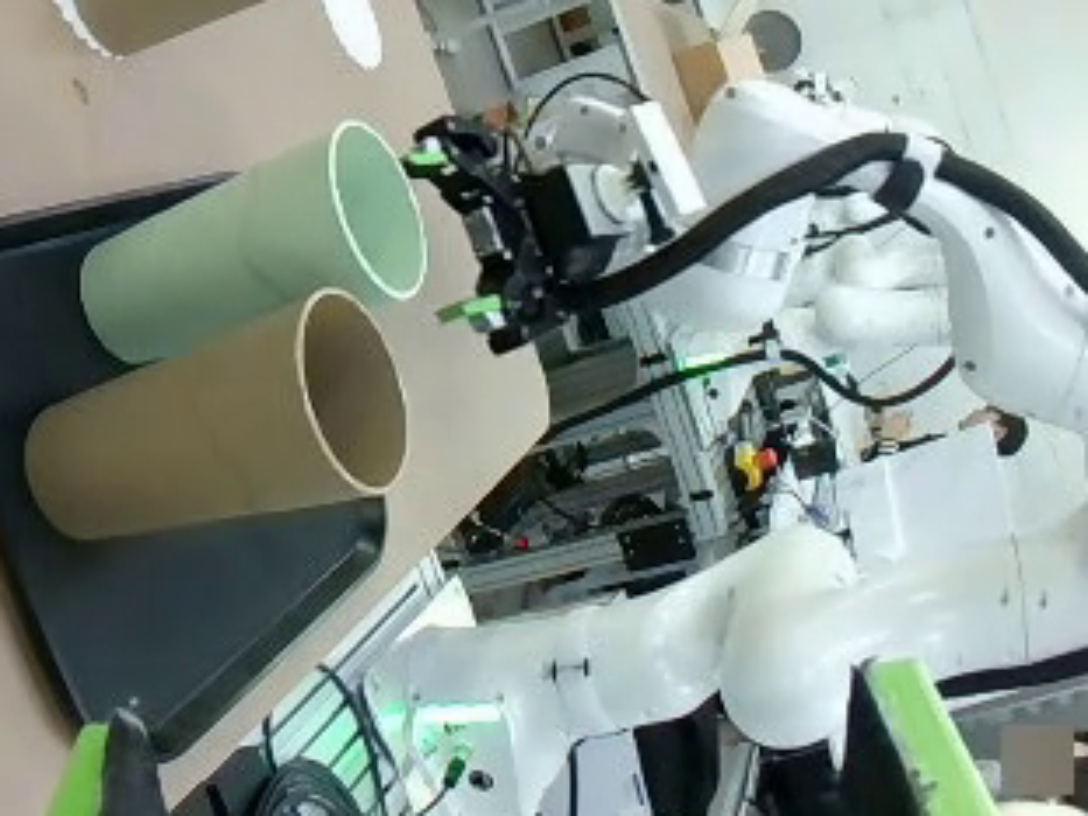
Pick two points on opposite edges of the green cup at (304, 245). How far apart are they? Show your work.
Physical size ≈ 17.1 cm
Edge pixels: (107, 342), (412, 193)
Size in pixels = sqrt((412 - 107)^2 + (342 - 193)^2) = 339 px
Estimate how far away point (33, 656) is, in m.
0.533
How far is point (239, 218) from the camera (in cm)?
57.7
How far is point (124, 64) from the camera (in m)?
0.714
